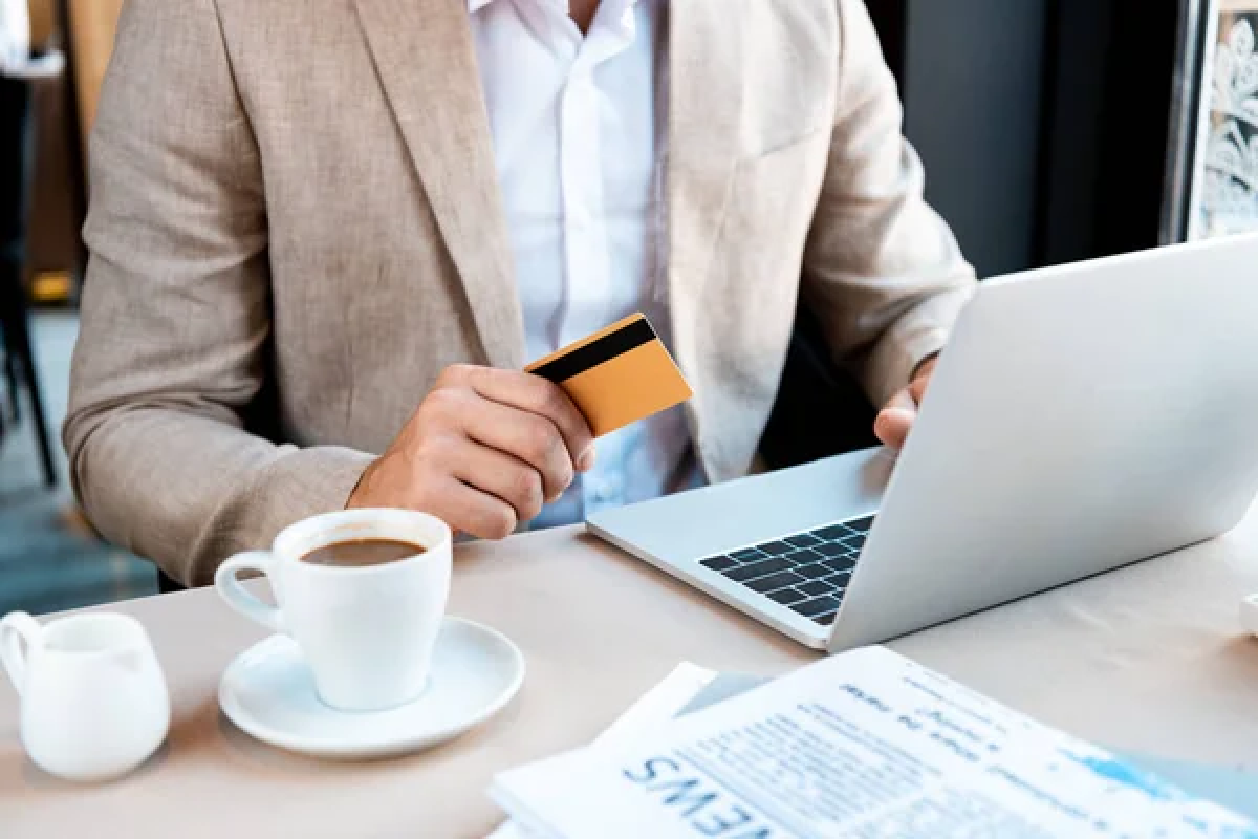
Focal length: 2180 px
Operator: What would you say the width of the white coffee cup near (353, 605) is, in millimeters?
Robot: Around 93 mm.
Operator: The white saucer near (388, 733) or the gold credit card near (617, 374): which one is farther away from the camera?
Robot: The gold credit card.
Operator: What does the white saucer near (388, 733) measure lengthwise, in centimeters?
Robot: Around 14.2 cm.
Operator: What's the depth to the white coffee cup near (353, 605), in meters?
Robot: Around 0.992 m.
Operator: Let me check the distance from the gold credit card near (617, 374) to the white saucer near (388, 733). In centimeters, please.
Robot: Around 24.6 cm.
